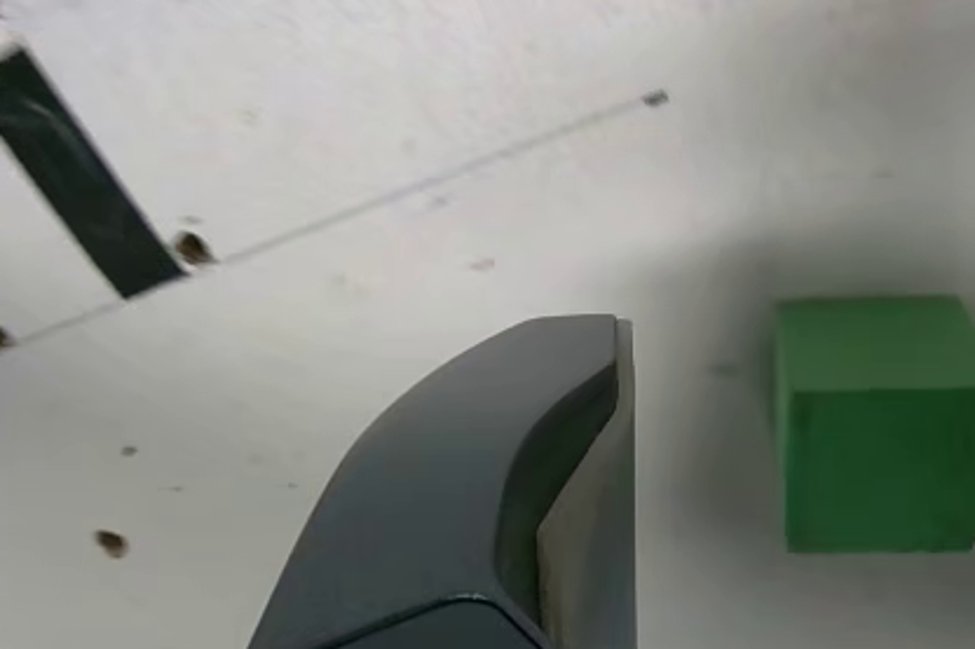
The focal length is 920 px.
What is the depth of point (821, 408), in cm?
17.3
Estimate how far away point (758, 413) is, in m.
0.22
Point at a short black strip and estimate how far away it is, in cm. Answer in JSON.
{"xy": [15, 99], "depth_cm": 19.7}
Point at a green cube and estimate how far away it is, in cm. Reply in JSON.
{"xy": [884, 380], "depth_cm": 17.2}
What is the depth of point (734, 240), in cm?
19.9
